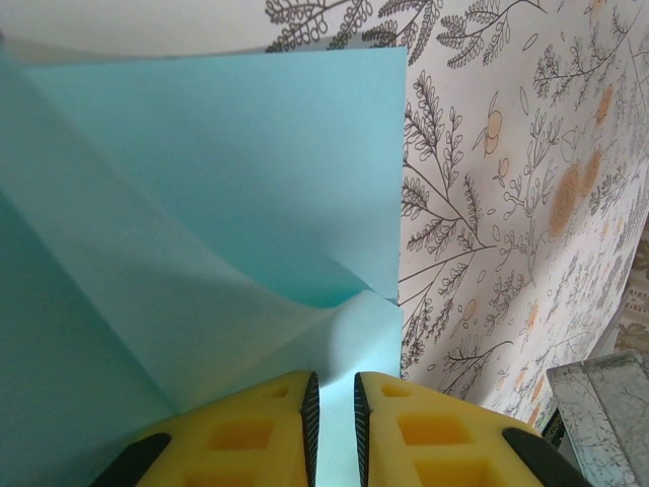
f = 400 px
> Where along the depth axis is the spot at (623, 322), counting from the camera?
0.590 m
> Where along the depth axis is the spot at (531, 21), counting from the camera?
0.123 m
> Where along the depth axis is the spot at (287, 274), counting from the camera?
0.079 m
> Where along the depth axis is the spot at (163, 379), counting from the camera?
0.066 m
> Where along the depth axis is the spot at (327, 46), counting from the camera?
0.070 m
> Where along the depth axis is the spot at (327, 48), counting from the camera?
0.071 m
